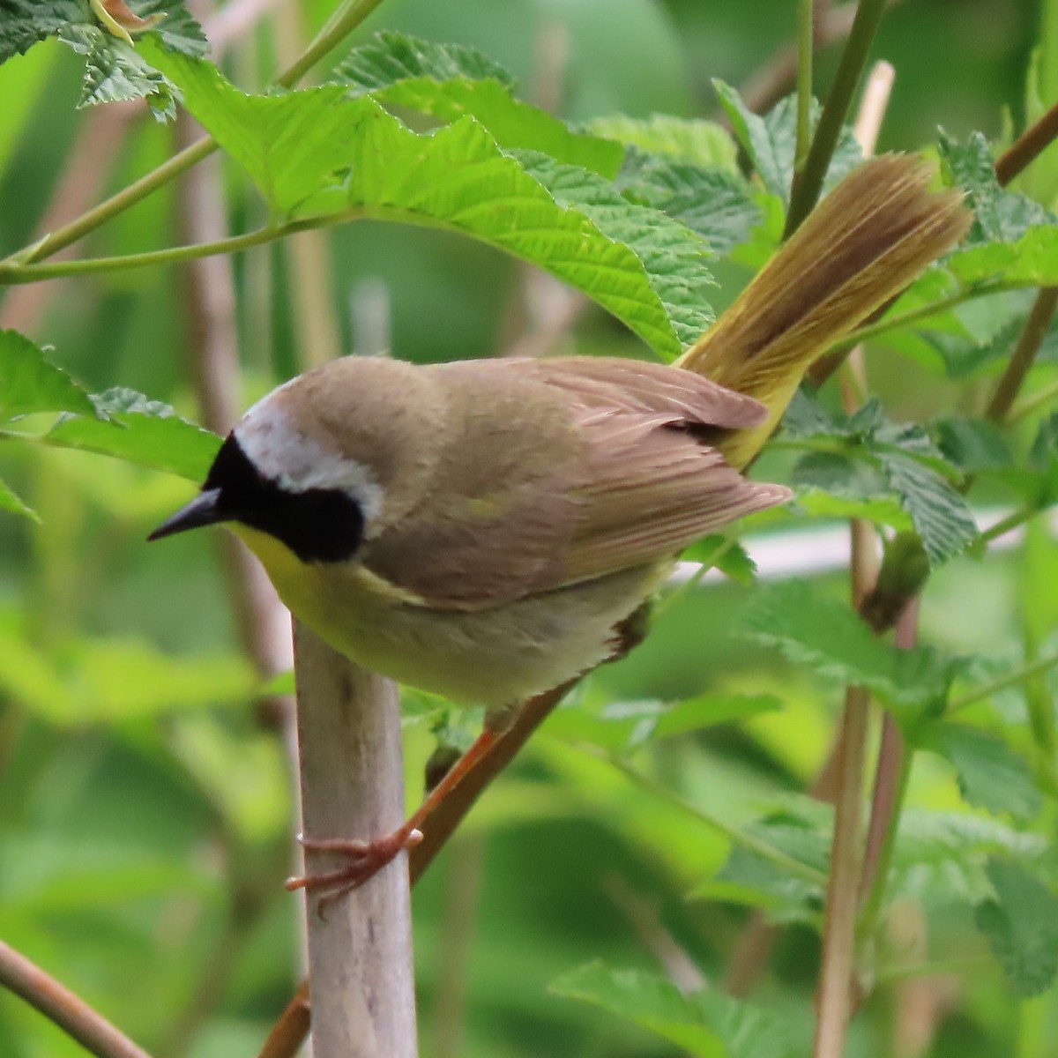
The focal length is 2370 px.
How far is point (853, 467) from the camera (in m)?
0.29
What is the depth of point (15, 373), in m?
0.25
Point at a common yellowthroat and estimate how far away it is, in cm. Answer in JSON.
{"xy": [545, 466], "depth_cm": 34.5}
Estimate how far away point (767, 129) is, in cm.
30.1
